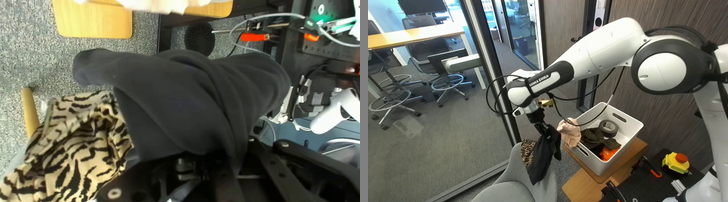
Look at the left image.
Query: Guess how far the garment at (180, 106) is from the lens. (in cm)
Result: about 10.6 centimetres
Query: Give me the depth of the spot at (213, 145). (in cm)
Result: about 10.7 centimetres
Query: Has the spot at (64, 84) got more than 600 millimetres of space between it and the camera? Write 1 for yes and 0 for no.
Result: 1
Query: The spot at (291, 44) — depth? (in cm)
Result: about 41.7 centimetres
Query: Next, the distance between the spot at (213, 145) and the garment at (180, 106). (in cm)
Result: about 2.6 centimetres
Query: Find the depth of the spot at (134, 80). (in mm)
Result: about 109 millimetres
